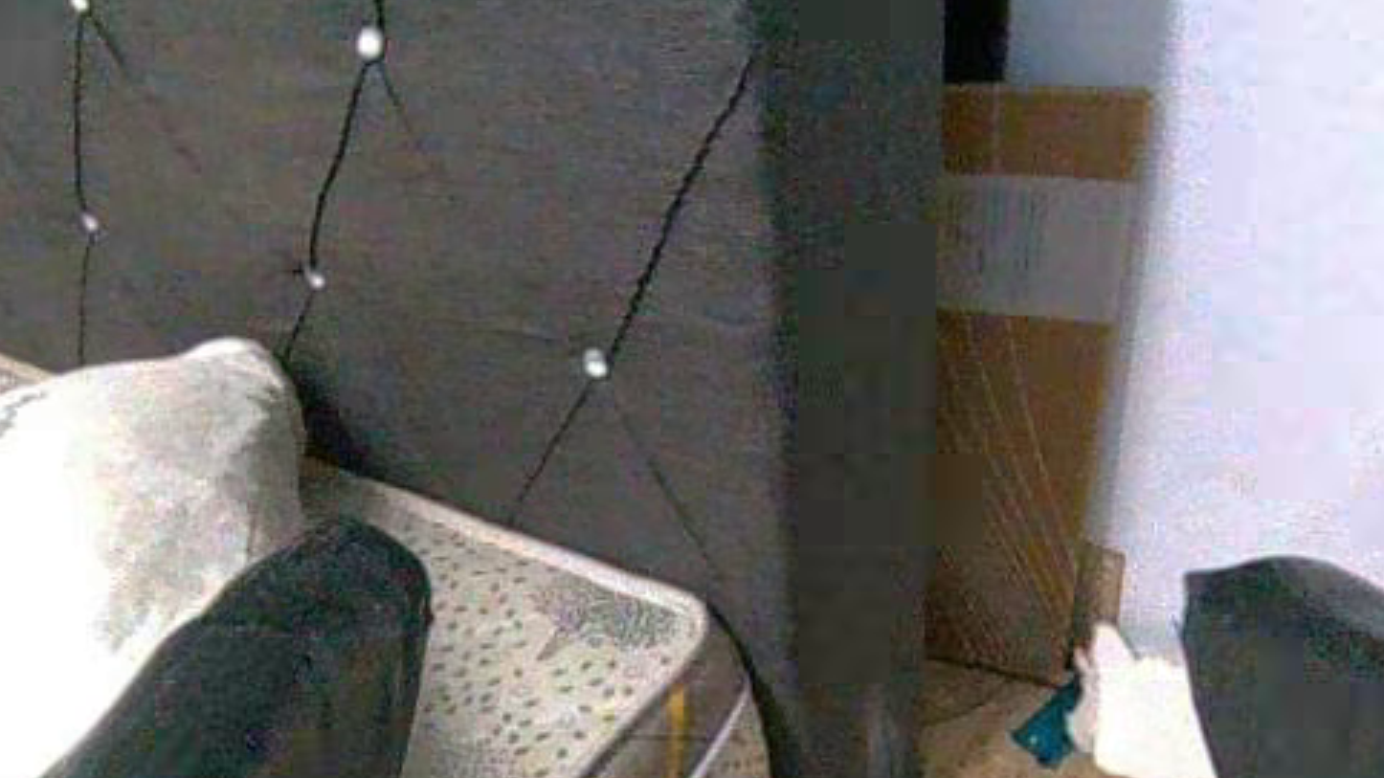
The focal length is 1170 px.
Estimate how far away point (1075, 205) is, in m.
0.870
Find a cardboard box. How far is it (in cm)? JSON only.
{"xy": [1040, 188], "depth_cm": 87.0}
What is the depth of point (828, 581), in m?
0.713
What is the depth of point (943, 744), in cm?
100.2
